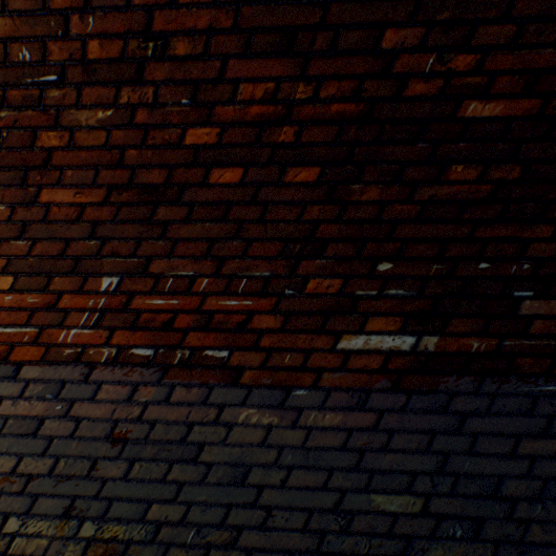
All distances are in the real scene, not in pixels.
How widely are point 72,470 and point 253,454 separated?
0.82 meters

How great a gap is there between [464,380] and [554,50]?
1.37 meters

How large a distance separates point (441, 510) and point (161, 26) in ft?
7.52

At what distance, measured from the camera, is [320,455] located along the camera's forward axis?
1.41 m

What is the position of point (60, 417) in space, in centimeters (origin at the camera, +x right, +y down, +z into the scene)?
(-99, 64, 158)

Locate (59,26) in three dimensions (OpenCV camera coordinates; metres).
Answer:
(-0.89, -1.03, 1.47)

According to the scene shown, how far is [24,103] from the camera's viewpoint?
160 cm

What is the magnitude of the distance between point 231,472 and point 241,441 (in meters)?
0.14

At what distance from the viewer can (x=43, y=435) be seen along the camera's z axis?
1.57 m

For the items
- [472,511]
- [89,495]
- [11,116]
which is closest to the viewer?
[472,511]

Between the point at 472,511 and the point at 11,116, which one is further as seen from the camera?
the point at 11,116

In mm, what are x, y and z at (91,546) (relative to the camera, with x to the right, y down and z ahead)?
(-800, 1164, 1461)

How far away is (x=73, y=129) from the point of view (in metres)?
1.61

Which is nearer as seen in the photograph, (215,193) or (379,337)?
(379,337)

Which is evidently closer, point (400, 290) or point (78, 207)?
point (400, 290)

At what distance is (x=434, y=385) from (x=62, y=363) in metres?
1.70

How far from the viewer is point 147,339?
1582 mm

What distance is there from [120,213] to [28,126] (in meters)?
0.56

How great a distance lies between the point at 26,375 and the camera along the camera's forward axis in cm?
163

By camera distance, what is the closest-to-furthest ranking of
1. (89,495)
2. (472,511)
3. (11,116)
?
1. (472,511)
2. (89,495)
3. (11,116)

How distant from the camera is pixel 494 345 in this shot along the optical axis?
4.58ft

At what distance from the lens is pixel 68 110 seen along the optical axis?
1.59 metres

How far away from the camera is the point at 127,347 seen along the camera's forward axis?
5.21 ft
